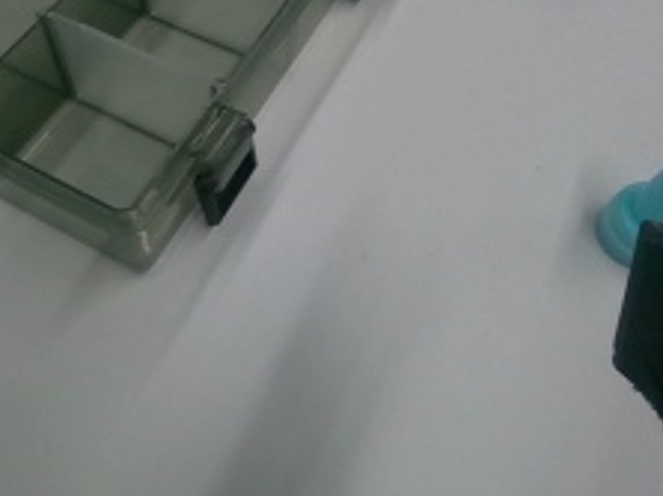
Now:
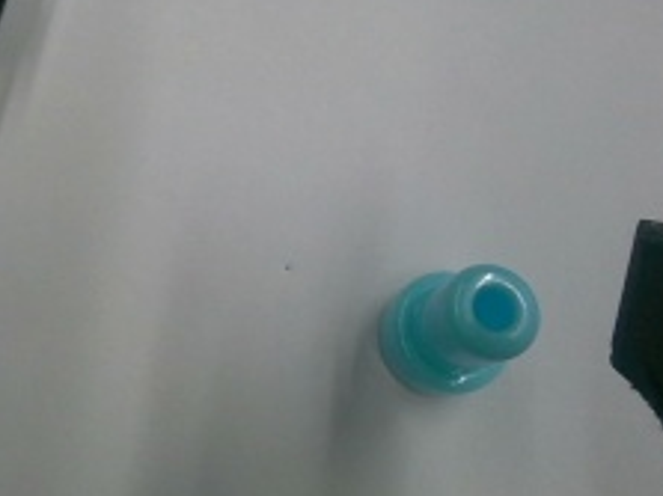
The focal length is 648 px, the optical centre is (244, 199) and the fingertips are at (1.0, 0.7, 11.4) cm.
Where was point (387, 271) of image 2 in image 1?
[617, 175]
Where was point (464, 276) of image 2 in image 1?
out of view
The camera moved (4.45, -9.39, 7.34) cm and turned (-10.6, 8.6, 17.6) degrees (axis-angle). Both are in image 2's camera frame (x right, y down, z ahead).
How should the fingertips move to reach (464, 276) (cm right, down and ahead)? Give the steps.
In image 1: out of view, so can't triangulate
Depth by eye ≈ 11.8 cm
Right of the camera = (x - centre x) * depth / focal length = (464 - 244) * 11.8 / 648 = 4.0 cm
Down from the camera = (y - centre y) * depth / focal length = (276 - 199) * 11.8 / 648 = 1.4 cm
Offset = (right, down, depth) - fingertips = (4.0, 1.4, 11.8) - (1.0, 0.7, 11.4) = (3.0, 0.7, 0.4) cm
Would closing now pinch that exact spot? maybe
